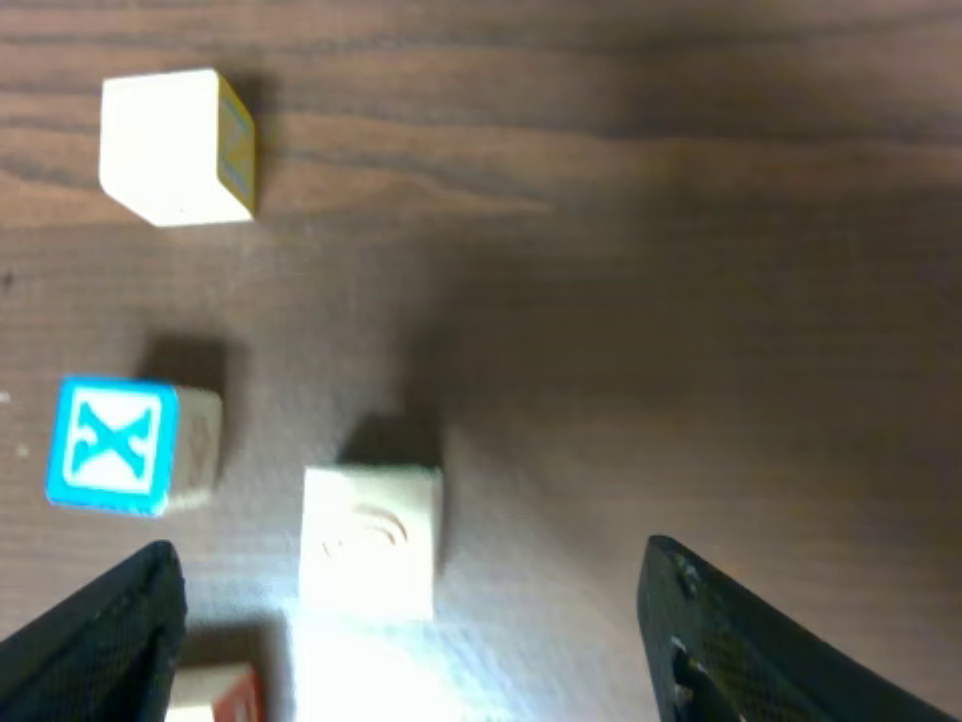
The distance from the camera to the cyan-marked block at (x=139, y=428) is 15.3 cm.
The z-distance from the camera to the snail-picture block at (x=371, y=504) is 14.8 cm.
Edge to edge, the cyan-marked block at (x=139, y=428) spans 4.0 cm.
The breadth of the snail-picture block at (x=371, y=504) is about 3.1 cm.
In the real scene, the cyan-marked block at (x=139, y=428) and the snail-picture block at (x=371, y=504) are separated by 5.8 cm, point to point.
